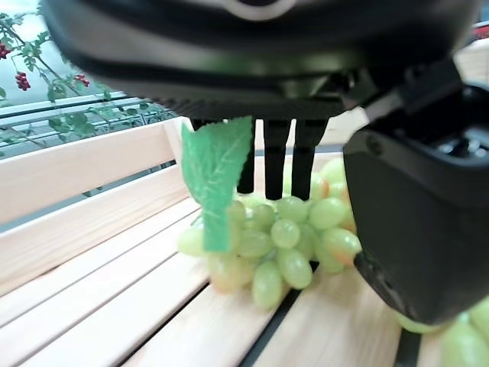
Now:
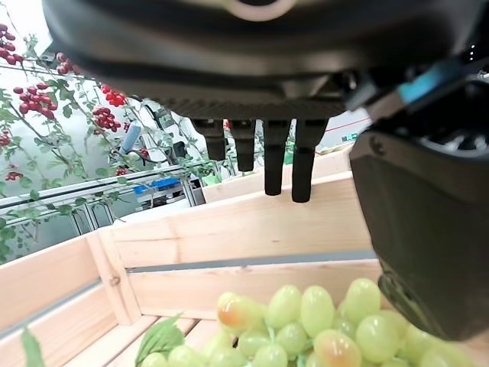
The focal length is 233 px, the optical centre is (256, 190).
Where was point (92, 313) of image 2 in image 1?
[170, 185]
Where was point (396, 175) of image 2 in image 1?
on the gripper
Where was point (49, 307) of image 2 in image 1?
[140, 174]
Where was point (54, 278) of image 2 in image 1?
[142, 153]
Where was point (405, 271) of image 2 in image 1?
on the gripper
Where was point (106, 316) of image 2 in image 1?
[180, 190]
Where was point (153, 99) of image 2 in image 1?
on the gripper
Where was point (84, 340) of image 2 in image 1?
[166, 202]
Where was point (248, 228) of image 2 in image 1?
hidden
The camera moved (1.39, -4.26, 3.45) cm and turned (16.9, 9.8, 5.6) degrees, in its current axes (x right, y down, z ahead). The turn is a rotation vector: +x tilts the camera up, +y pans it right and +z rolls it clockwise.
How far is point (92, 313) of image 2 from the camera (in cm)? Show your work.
Match in image 1: (170, 185)
Lens distortion: small
With the camera's turn undone = (170, 185) rotated by (-16.9, -9.8, -5.6) degrees = (119, 270)
Shift in y = 270 - 313 = -43 px
Pixels from centre = 270 - 190 = 80 px
Depth = (focal length * move down - pixels from centre * move ahead) / shift = (233 * (-4.26) - 80 * 3.45) / (-43) = (-992.58 - 276) / (-43) = -1268.58 / (-43) = 29.5 cm
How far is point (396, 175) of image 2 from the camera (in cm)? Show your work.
Match in image 1: it moves with the camera, so can't triangulate
Estimated depth: about 6.2 cm
